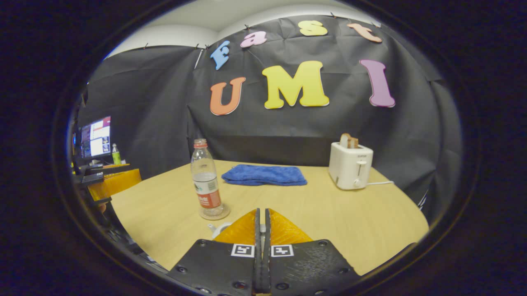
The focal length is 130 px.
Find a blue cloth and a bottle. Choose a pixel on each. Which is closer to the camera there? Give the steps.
Blue cloth: at (244, 175), depth ≈ 55.6 cm
Bottle: at (215, 211), depth ≈ 29.8 cm
Compare the depths: 29.8 < 55.6
Closer to the camera: bottle
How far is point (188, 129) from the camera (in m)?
1.015
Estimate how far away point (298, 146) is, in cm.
68.3
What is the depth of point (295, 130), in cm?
67.3
